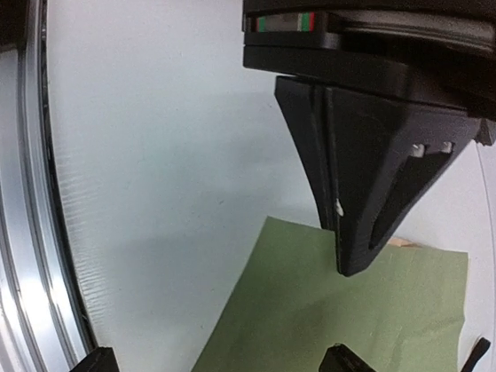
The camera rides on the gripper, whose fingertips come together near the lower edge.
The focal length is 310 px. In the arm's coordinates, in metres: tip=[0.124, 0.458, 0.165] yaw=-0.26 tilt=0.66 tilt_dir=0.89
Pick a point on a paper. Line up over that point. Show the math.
Paper: pixel (397, 312)
Going straight down, the gripper lands at: (161, 295)
Error right in the image ≈ 0.290 m
Error up in the image ≈ -0.048 m
Image right, in the arm's axes = (cos(yaw), sin(yaw)) = (cos(-0.26), sin(-0.26)) = (0.966, -0.257)
Image up, in the arm's axes = (-sin(yaw), cos(yaw)) = (0.257, 0.966)
Move = error right × image right + error up × image up = 0.290 × (0.966, -0.257) + (-0.048) × (0.257, 0.966) = (0.268, -0.121) m
Target = tip + move = (0.124, 0.458) + (0.268, -0.121) = (0.392, 0.337) m
Distance to move = √(0.268² + (-0.121)²) = 0.294 m
Already lined up (within 0.02 m)? 0.294 ≥ 0.02, so no
